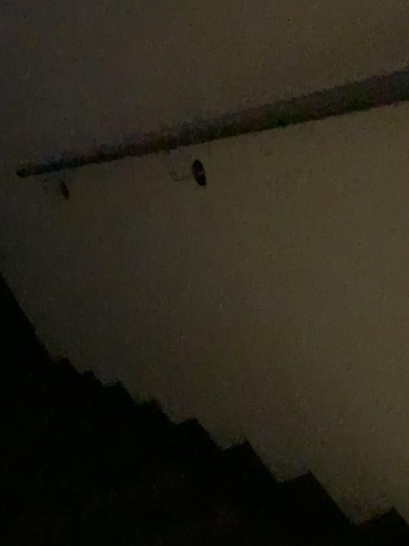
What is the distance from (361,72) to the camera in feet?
5.16

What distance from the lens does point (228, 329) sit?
2.31 metres

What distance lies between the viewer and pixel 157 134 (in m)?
2.33

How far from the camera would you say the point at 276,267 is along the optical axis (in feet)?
6.59

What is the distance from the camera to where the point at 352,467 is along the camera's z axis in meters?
1.95

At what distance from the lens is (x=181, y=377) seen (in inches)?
107

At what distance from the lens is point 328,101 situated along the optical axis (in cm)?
158

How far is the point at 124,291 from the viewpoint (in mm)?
2931
